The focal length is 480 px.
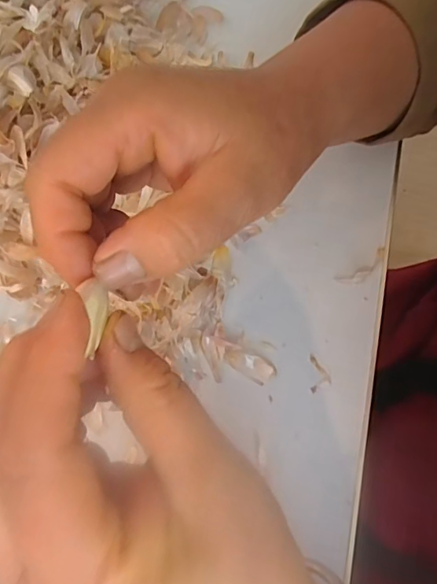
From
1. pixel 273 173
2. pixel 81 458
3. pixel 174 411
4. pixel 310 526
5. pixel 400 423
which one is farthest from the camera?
pixel 400 423

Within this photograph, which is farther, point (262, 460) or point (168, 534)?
point (262, 460)

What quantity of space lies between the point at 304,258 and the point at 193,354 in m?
0.089

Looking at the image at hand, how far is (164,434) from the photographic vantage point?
0.146m

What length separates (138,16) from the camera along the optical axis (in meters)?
0.298

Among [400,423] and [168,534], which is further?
[400,423]

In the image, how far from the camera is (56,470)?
4.78 inches

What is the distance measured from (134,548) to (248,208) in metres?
0.107

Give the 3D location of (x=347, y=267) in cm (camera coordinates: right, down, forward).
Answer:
(7.8, -1.6, 29.8)

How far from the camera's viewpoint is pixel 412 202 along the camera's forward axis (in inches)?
43.06

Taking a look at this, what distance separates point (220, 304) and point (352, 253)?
0.292 ft

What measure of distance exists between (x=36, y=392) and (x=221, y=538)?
6.9cm

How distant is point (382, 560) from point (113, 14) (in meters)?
0.488

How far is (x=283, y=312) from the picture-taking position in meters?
0.289

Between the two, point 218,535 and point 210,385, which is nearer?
point 218,535

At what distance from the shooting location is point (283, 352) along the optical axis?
28.6 cm

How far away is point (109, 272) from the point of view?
15.7 cm

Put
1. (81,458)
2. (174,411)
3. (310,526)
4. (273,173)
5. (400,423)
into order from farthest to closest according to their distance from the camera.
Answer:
(400,423) → (310,526) → (273,173) → (174,411) → (81,458)

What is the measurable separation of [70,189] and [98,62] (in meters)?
0.176

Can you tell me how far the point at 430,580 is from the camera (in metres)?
0.414

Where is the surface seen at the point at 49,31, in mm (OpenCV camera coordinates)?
(-99, -152, 259)

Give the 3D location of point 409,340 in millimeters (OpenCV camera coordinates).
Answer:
(165, 40, 436)

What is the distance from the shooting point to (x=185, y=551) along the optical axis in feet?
0.457
